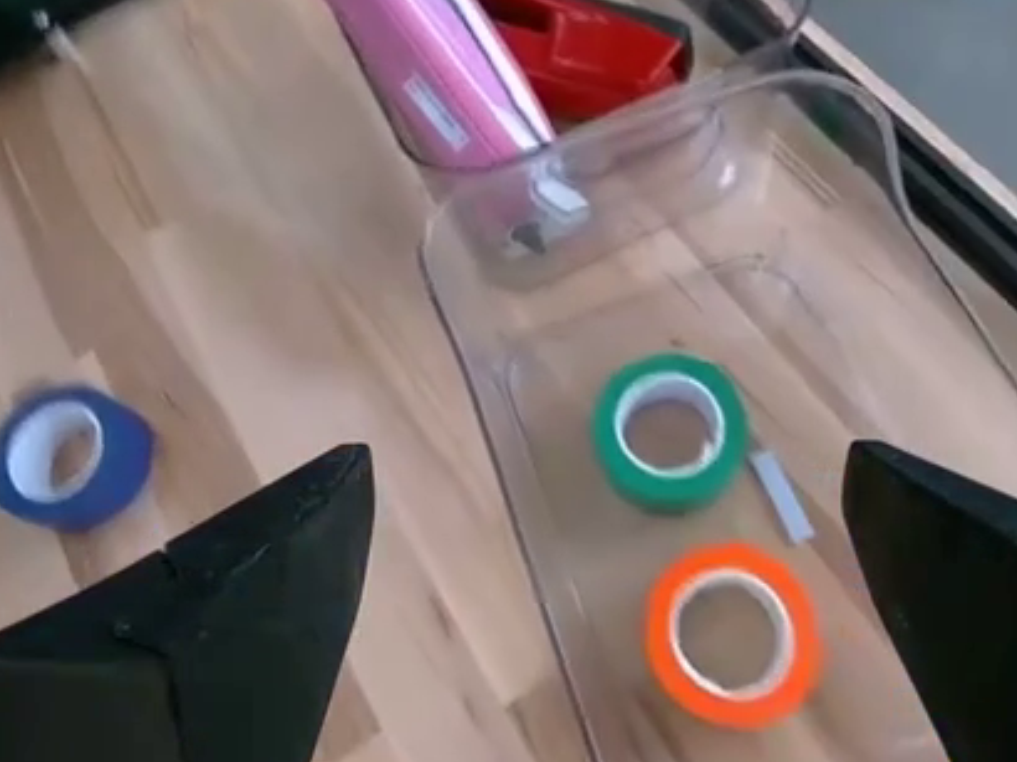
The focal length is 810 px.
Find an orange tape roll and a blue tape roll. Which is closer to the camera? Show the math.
Orange tape roll: at (737, 567), depth ≈ 29.3 cm
Blue tape roll: at (70, 410), depth ≈ 35.5 cm
Comparison: 29.3 < 35.5
Closer to the camera: orange tape roll
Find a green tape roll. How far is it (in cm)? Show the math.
Pixel: (670, 376)
Endpoints: (642, 362), (699, 505)
Size in pixels = sqrt((699 - 642)^2 + (505 - 362)^2) = 154 px
Actual size ≈ 6.1 cm
Depth = focal length * actual size / size in pixels = 810 * 6.1 / 154 = 32.1 cm
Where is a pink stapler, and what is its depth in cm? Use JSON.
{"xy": [450, 85], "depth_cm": 33.7}
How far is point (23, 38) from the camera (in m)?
0.472
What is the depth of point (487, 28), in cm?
37.5
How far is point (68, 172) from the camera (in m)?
0.443
